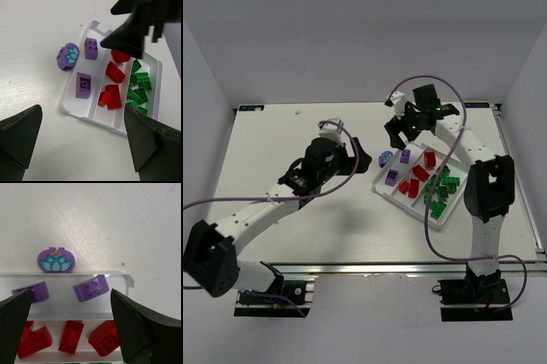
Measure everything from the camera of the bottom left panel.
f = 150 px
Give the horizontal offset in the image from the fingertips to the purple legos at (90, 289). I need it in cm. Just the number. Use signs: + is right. 3.0
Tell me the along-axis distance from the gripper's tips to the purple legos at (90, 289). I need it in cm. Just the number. 6.5
